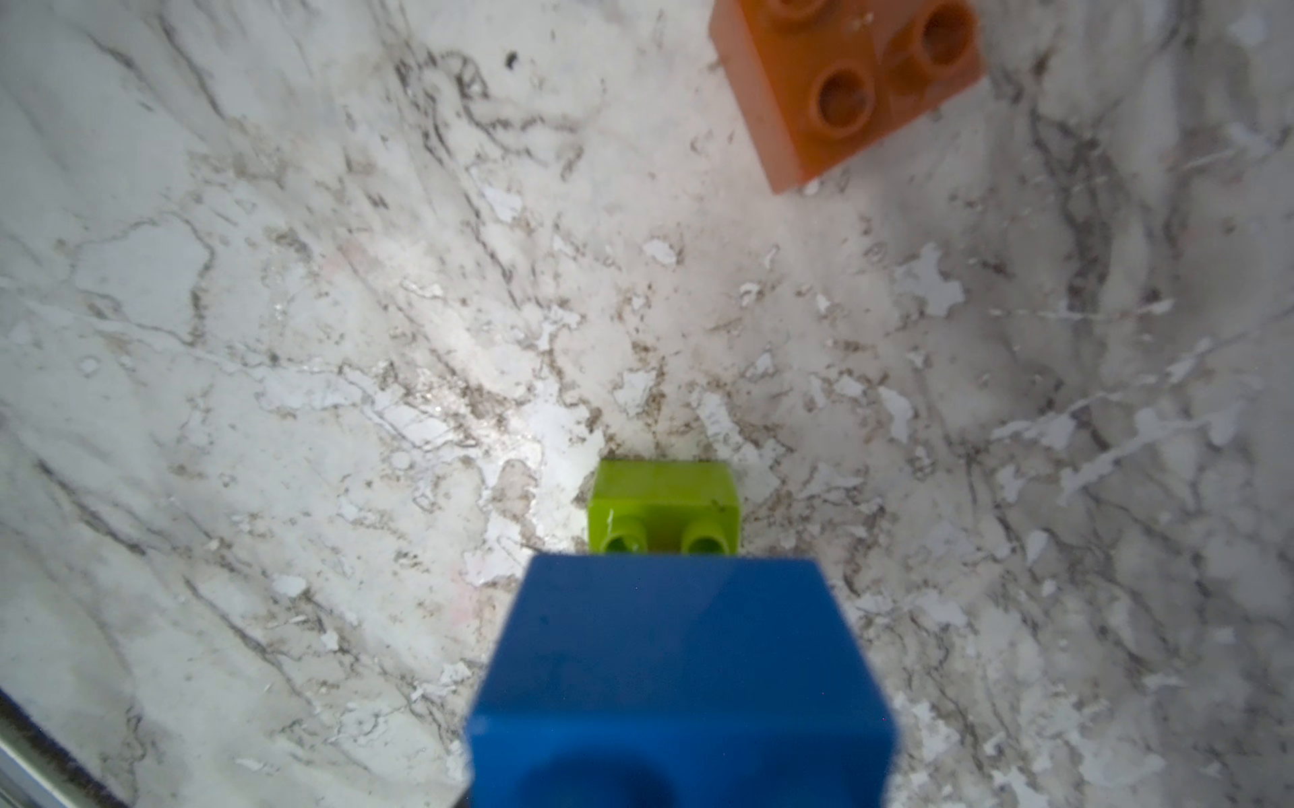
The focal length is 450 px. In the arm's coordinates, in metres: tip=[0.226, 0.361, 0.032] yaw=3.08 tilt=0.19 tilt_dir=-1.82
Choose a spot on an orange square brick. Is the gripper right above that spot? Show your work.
Orange square brick: at (838, 71)
Going straight down, the gripper lands at: (649, 577)
Gap right in the image ~ 0.027 m
Gap up in the image ~ 0.101 m
Image right, in the arm's axes = (cos(yaw), sin(yaw)) = (cos(3.08), sin(3.08)) = (-0.998, 0.062)
Image up, in the arm's axes = (-sin(yaw), cos(yaw)) = (-0.062, -0.998)
Move = gap right * image right + gap up * image up = 0.027 * (-0.998, 0.062) + 0.101 * (-0.062, -0.998) = (-0.033, -0.099) m
New position = tip + move = (0.226, 0.361) + (-0.033, -0.099) = (0.193, 0.262) m
Distance to move = sqrt((-0.033)**2 + (-0.099)**2) = 0.104 m
Lined up (within 0.02 m)? 0.104 >= 0.02, so no
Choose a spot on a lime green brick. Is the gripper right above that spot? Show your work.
Lime green brick: at (662, 506)
Going straight down, the gripper lands at: (649, 577)
Gap right in the image ~ 0.002 m
Gap up in the image ~ 0.029 m
Image right, in the arm's axes = (cos(yaw), sin(yaw)) = (cos(3.08), sin(3.08)) = (-0.998, 0.062)
Image up, in the arm's axes = (-sin(yaw), cos(yaw)) = (-0.062, -0.998)
Move = gap right * image right + gap up * image up = 0.002 * (-0.998, 0.062) + 0.029 * (-0.062, -0.998) = (-0.004, -0.029) m
New position = tip + move = (0.226, 0.361) + (-0.004, -0.029) = (0.222, 0.332) m
Distance to move = sqrt((-0.004)**2 + (-0.029)**2) = 0.029 m
Lined up (within 0.02 m)? 0.029 >= 0.02, so no
